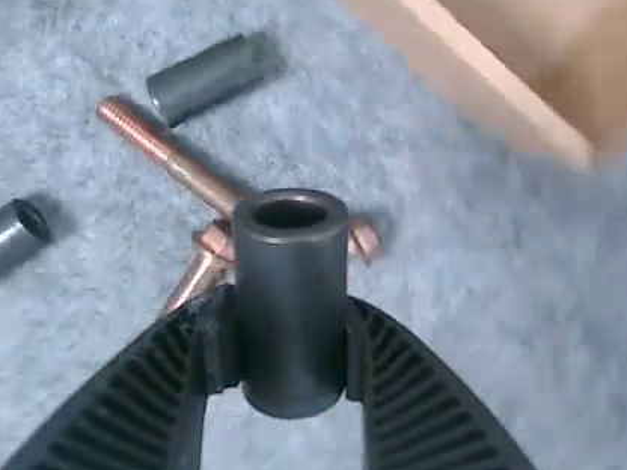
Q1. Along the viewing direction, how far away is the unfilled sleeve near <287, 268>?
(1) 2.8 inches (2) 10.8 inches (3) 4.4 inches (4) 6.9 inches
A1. (3)

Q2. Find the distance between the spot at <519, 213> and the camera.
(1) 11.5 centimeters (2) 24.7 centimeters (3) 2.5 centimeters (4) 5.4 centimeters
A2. (2)

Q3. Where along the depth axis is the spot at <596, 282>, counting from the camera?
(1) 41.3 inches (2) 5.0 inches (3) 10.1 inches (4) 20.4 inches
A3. (3)

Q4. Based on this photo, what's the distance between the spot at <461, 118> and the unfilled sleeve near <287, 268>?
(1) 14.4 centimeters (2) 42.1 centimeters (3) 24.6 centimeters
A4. (1)

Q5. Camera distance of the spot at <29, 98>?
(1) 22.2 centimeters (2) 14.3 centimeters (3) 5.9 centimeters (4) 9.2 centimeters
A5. (1)

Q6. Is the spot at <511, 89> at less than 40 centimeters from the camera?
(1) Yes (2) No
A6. (1)

